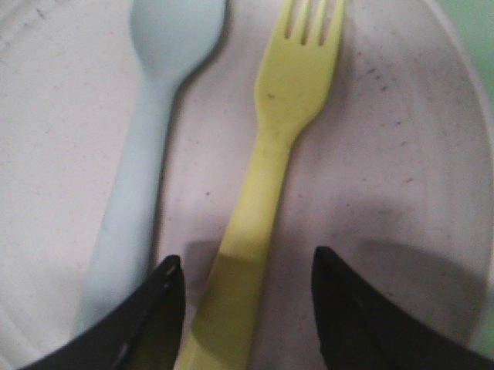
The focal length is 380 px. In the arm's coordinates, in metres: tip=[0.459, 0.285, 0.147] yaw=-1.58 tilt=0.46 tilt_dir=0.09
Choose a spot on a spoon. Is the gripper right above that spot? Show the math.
Spoon: pixel (143, 170)
Where the gripper would land: (255, 276)
Offset right in the image ≈ -0.036 m
Offset up in the image ≈ 0.036 m
Image right, in the arm's axes = (cos(yaw), sin(yaw)) = (cos(-1.58), sin(-1.58)) = (-0.009, -1.000)
Image up, in the arm's axes = (-sin(yaw), cos(yaw)) = (1.000, -0.009)
Move = offset right * image right + offset up * image up = -0.036 * (-0.009, -1.000) + 0.036 * (1.000, -0.009) = (0.036, 0.036) m
Target = tip + move = (0.459, 0.285) + (0.036, 0.036) = (0.495, 0.321) m
Length of the move = sqrt(0.036^2 + 0.036^2) = 0.051 m
Lined up (within 0.02 m)? 0.051 >= 0.02, so no
